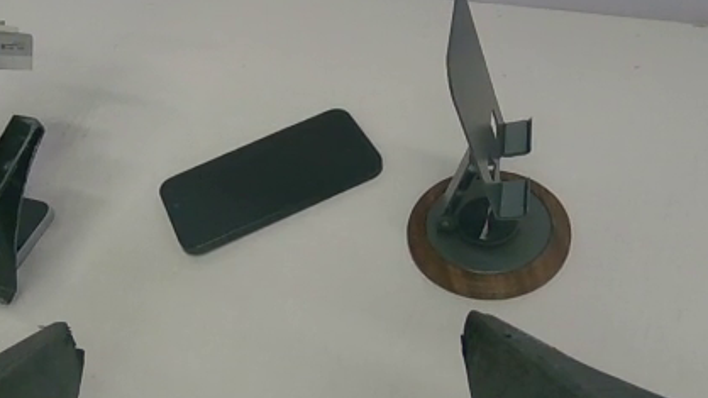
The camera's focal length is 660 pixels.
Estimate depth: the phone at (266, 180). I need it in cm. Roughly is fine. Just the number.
45
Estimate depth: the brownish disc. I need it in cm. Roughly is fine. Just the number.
37
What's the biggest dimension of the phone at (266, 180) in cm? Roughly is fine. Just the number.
14
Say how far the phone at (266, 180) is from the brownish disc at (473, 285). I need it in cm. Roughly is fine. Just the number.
16
